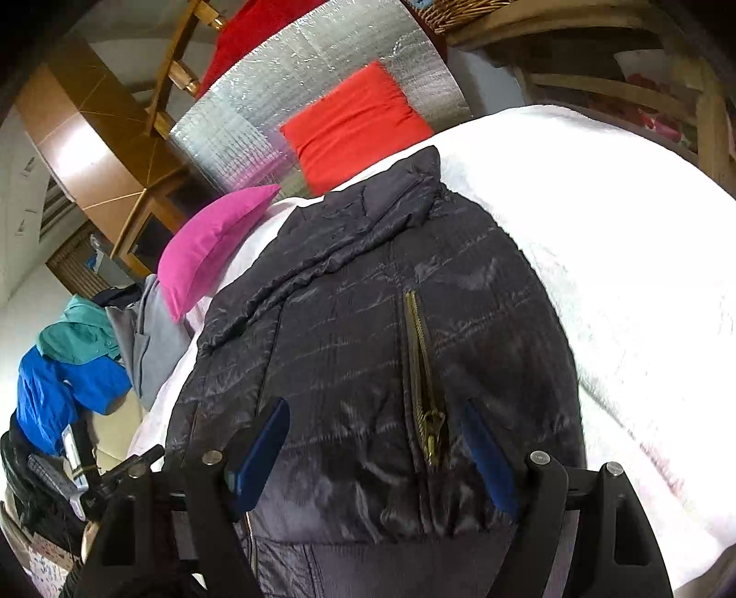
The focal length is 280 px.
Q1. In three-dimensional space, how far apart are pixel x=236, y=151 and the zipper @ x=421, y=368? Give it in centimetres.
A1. About 106.7 centimetres.

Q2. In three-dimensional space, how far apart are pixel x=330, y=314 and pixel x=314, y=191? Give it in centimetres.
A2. About 61.9 centimetres.

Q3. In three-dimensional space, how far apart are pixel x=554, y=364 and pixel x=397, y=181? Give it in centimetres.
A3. About 30.1 centimetres.

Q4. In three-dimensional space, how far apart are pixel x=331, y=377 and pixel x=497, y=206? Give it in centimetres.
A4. About 24.4 centimetres.

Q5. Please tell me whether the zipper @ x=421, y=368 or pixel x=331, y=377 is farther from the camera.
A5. Pixel x=331, y=377.

